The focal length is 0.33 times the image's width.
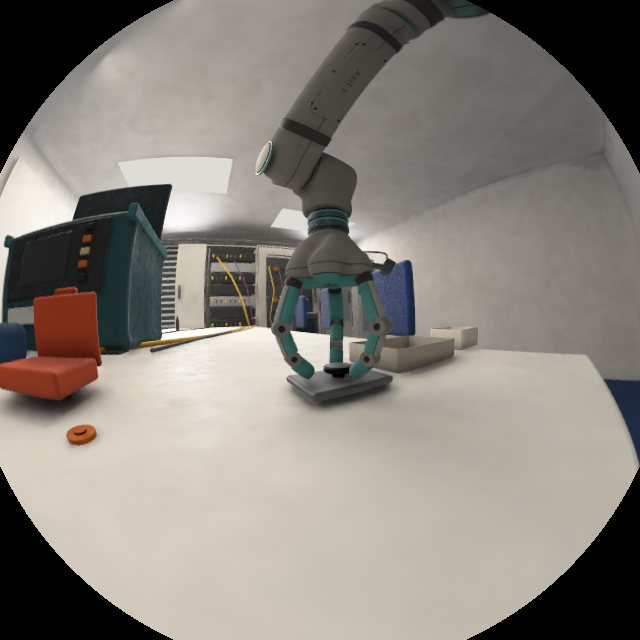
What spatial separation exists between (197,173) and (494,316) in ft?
16.063

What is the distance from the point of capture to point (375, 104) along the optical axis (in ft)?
4.206

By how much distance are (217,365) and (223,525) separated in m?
0.434

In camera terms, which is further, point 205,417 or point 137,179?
point 137,179

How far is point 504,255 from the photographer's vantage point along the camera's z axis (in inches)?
88.39

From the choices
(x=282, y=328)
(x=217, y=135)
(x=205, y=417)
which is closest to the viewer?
(x=205, y=417)

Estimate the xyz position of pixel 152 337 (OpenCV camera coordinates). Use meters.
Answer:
(-0.849, 0.089, 0.838)

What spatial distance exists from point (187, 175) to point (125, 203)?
6.361 ft

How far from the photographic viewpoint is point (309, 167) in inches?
9.10

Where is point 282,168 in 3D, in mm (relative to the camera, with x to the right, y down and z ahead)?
(-48, -194, 220)

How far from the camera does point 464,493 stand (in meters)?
0.071

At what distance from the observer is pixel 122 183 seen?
1.697m

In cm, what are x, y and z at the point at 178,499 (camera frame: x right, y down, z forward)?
(-8.2, 10.4, 7.1)

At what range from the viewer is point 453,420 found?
0.161 m

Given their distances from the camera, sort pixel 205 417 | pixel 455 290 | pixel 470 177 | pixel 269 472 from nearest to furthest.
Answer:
pixel 269 472 → pixel 205 417 → pixel 470 177 → pixel 455 290

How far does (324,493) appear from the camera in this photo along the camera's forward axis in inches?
3.73

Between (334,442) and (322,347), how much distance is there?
59.7 centimetres

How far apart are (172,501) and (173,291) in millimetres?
5729

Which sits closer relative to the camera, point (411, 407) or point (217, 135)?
point (411, 407)

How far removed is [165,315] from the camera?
433.8 cm

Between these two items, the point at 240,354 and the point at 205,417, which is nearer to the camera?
the point at 205,417

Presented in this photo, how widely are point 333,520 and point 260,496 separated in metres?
0.045

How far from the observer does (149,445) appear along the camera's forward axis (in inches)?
4.52
